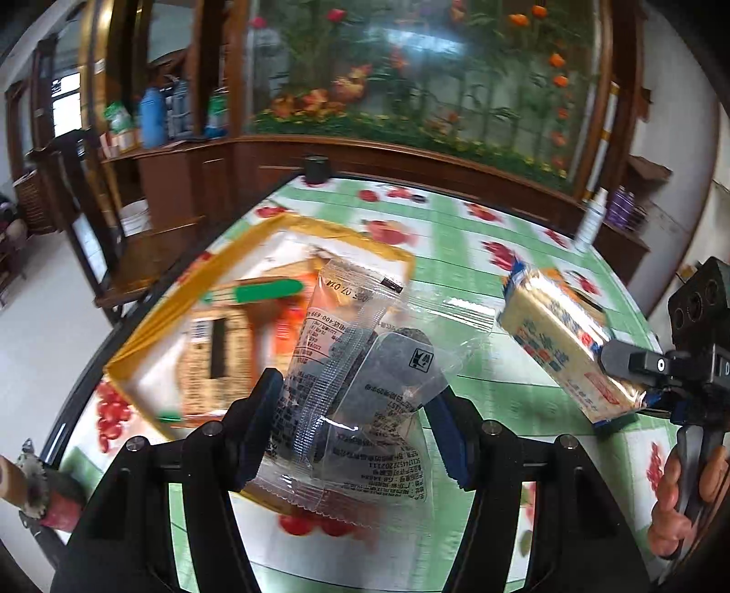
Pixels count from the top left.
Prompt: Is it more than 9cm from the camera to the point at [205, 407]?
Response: Yes

